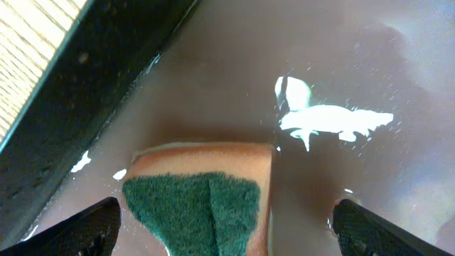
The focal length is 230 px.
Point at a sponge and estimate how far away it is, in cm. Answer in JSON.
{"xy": [196, 184], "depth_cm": 7.4}
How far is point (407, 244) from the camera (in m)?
0.060
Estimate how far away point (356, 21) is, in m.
0.084
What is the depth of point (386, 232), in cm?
6.7
